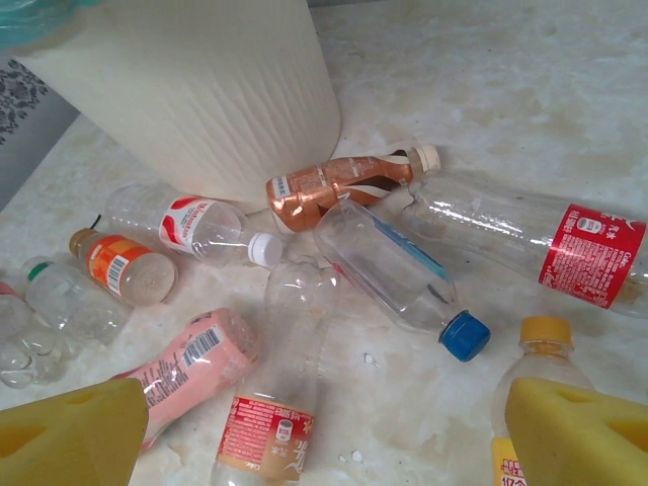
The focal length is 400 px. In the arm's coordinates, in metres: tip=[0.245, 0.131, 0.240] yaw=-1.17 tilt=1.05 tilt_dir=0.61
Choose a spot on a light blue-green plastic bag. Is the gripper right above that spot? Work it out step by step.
Light blue-green plastic bag: at (27, 20)
Spot straight below the gripper: (436, 462)
Error right in the picture ~ -0.175 m
Error up in the picture ~ 0.218 m
Picture right, in the arm's axes = (cos(yaw), sin(yaw)) = (cos(-1.17), sin(-1.17)) = (0.390, -0.921)
Picture up, in the arm's axes = (-sin(yaw), cos(yaw)) = (0.921, 0.390)
Move = error right * picture right + error up * picture up = -0.175 * (0.390, -0.921) + 0.218 * (0.921, 0.390) = (0.133, 0.246) m
New position = tip + move = (0.245, 0.131) + (0.133, 0.246) = (0.378, 0.377) m
Distance to move = sqrt(0.133**2 + 0.246**2) = 0.280 m
Lined up (within 0.02 m)? 0.280 >= 0.02, so no
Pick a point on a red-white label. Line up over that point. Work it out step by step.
Red-white label: at (594, 245)
Spot straight below the gripper: (436, 462)
Error right in the picture ~ 0.124 m
Error up in the picture ~ 0.115 m
Picture right, in the arm's axes = (cos(yaw), sin(yaw)) = (cos(-1.17), sin(-1.17)) = (0.390, -0.921)
Picture up, in the arm's axes = (-sin(yaw), cos(yaw)) = (0.921, 0.390)
Move = error right * picture right + error up * picture up = 0.124 * (0.390, -0.921) + 0.115 * (0.921, 0.390) = (0.154, -0.069) m
New position = tip + move = (0.245, 0.131) + (0.154, -0.069) = (0.399, 0.062) m
Distance to move = sqrt(0.154**2 + (-0.069)**2) = 0.169 m
Lined up to begin with (within 0.02 m)? 0.169 >= 0.02, so no
